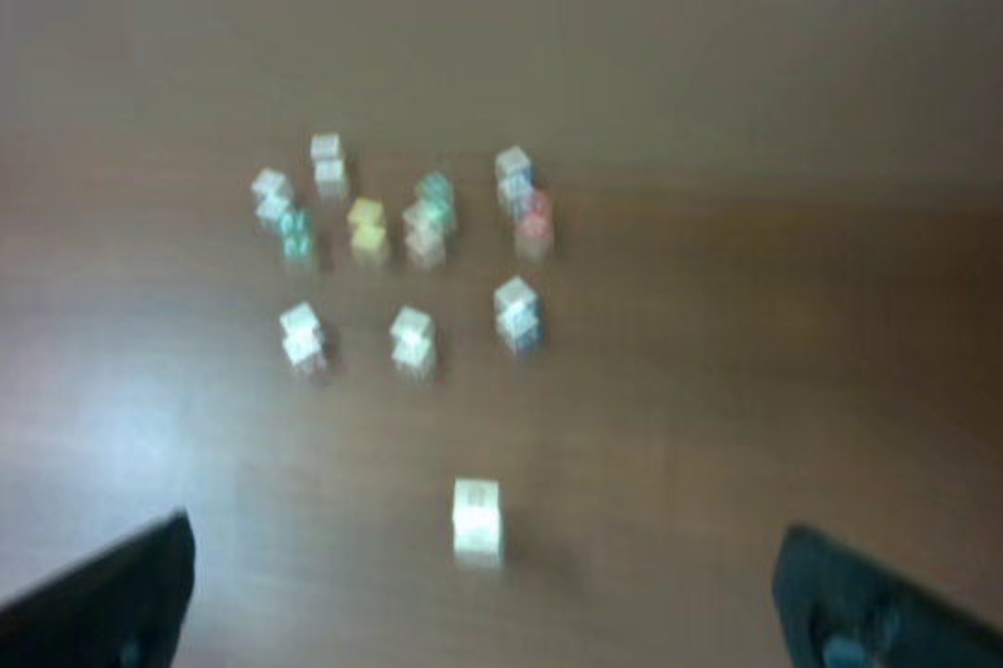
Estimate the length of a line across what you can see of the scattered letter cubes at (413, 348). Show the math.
Real size ≈ 6.5 cm
Edges: (413, 308), (413, 375)
Size in the image = 375 - 308 = 67 px
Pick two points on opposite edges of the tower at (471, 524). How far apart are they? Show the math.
Real size ≈ 3.5 cm
Edges: (452, 524), (502, 524)
Size in the image = 502 - 452 = 50 px
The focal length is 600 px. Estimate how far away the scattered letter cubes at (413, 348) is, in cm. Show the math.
Distance from the camera = focal length * real size / size in the image = 600 * 6.5 / 67 = 58.2 cm
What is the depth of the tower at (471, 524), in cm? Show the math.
Distance from the camera = focal length * real size / size in the image = 600 * 3.5 / 50 = 42.0 cm
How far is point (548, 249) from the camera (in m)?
0.641
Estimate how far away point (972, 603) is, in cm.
45.0
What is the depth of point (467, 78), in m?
0.600
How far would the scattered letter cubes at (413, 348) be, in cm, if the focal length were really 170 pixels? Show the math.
Distance from the camera = focal length * real size / size in the image = 170 * 6.5 / 67 = 16.5 cm
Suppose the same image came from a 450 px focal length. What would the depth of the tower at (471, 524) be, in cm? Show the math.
Distance from the camera = focal length * real size / size in the image = 450 * 3.5 / 50 = 31.5 cm
